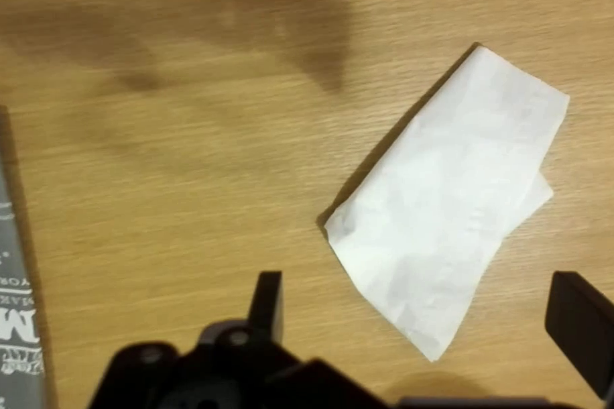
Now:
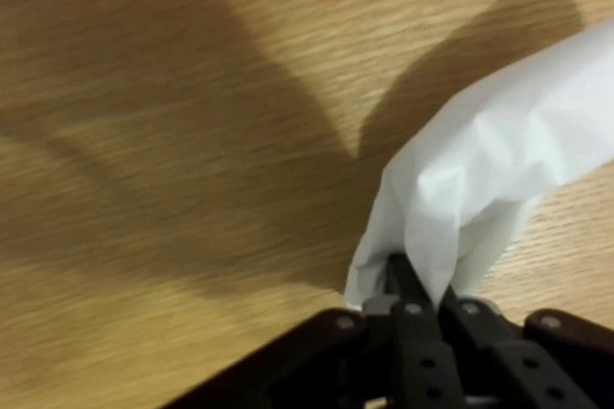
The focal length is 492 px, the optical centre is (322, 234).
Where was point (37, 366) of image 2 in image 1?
[199, 271]
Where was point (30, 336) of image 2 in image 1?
[200, 254]
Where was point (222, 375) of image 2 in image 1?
on the gripper
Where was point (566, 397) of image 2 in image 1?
on the gripper
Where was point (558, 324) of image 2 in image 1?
on the gripper
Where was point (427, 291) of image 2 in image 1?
on the gripper
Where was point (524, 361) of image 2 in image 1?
on the gripper
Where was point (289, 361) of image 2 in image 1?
on the gripper
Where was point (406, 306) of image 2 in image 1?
on the gripper
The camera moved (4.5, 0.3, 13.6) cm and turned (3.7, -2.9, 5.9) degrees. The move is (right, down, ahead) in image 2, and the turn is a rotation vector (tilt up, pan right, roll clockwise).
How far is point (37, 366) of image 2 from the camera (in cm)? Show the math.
Same point in image 1: (199, 271)
Lens distortion: small
Corrected for the turn = (199, 271) rotated by (-3.7, 2.9, -5.9) degrees = (230, 314)
Shift in x = 230 - 37 = 193 px
Pixels from centre = 230 - 322 = -92 px
Depth = (focal length * move right - pixels from centre * move ahead) / shift = (492 * 4.5 - (-92) * 13.6) / 193 = (2214 - (-1251.2)) / 193 = 3465.2 / 193 = 18.0 cm
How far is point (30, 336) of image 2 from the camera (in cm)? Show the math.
Same point in image 1: (200, 254)
Lens distortion: small
Corrected for the turn = (200, 254) rotated by (-3.7, 2.9, -5.9) degrees = (230, 297)
Shift in x = 230 - 30 = 200 px
Pixels from centre = 230 - 322 = -92 px
Depth = (focal length * move right - pixels from centre * move ahead) / shift = (492 * 4.5 - (-92) * 13.6) / 200 = (2214 - (-1251.2)) / 200 = 3465.2 / 200 = 17.3 cm
